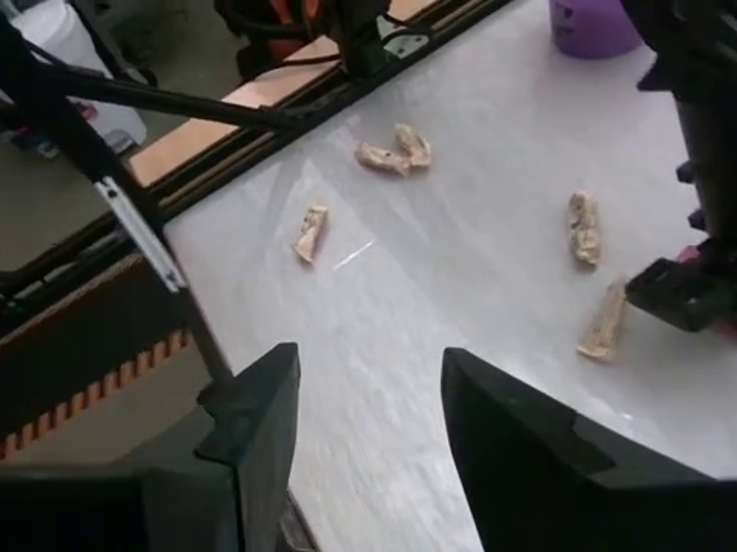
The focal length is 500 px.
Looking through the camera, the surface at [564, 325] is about 44 cm away.
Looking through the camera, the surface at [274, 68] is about 78 cm away.
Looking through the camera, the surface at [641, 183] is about 50 cm away.
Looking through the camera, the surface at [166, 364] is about 158 cm away.
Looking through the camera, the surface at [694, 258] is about 37 cm away.
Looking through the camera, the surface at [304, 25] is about 180 cm away.
